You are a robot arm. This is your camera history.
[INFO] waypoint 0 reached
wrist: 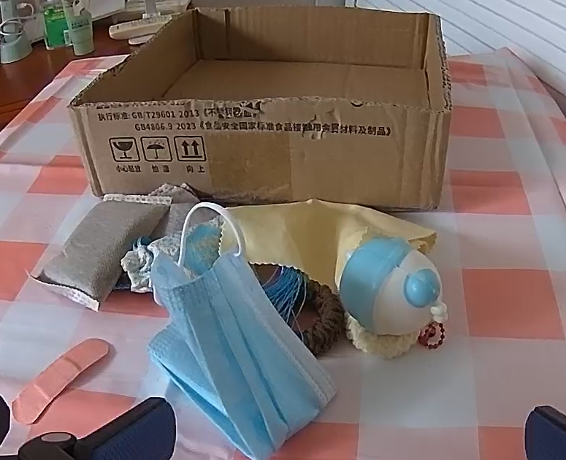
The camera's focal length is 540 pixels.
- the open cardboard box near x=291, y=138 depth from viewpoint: 33.0 cm
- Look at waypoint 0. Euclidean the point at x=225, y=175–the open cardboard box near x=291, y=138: 5.4 cm
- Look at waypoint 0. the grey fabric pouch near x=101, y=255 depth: 31.1 cm
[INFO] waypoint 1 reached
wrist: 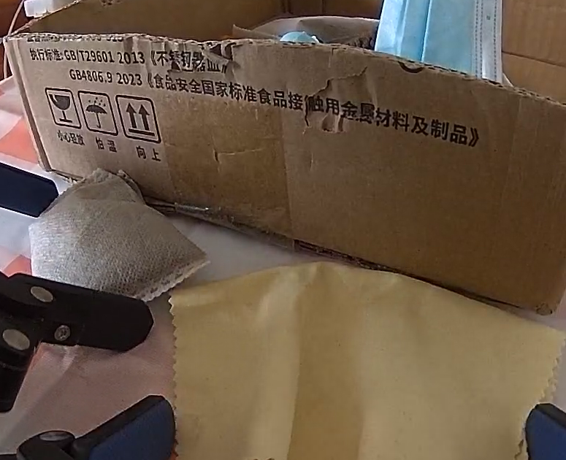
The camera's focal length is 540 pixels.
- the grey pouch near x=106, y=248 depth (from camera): 18.0 cm
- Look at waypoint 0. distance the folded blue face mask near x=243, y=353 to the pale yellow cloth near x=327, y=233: 13.3 cm
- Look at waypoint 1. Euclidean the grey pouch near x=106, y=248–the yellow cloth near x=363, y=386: 9.9 cm
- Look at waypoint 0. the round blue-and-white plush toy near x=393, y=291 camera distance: 23.9 cm
